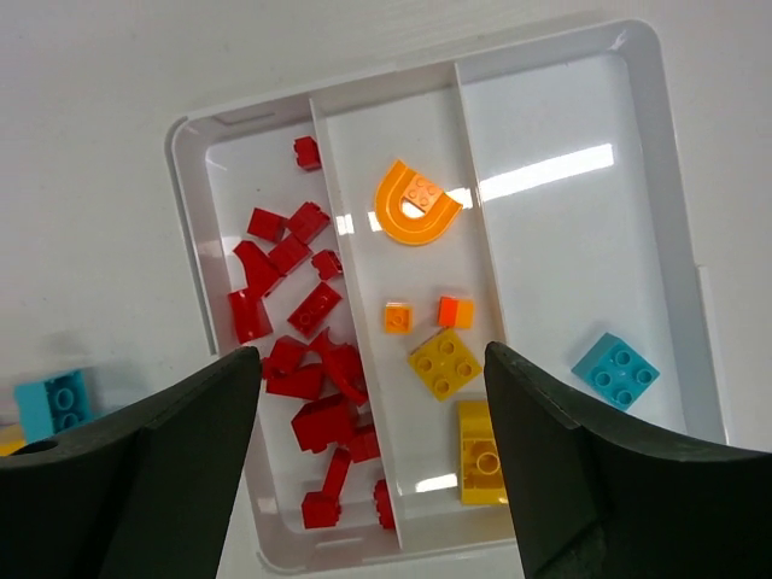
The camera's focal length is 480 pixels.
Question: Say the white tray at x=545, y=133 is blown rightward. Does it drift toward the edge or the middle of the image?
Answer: the edge

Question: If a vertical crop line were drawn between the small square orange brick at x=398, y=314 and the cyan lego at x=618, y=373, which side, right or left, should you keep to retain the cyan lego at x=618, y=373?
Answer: right

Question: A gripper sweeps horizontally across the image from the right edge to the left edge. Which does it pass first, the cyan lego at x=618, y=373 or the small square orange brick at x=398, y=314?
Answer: the cyan lego

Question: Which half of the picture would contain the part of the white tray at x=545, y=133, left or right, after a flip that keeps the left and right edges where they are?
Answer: right

